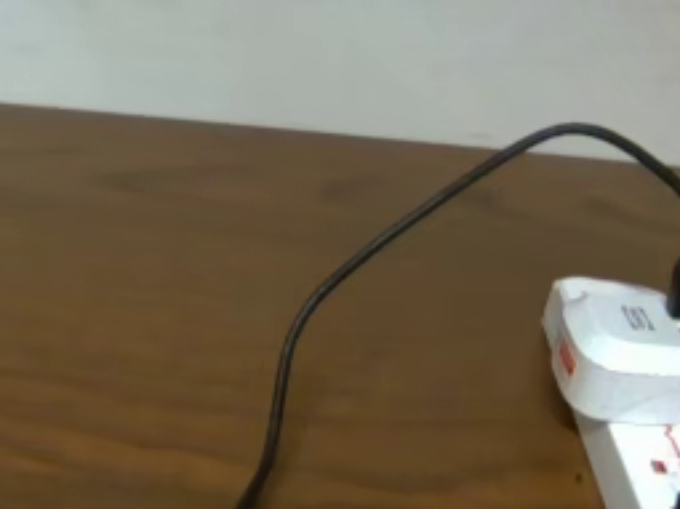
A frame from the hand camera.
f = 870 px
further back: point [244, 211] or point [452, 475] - Point [244, 211].
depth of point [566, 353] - 35 cm.
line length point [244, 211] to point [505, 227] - 15 cm.
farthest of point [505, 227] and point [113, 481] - Point [505, 227].
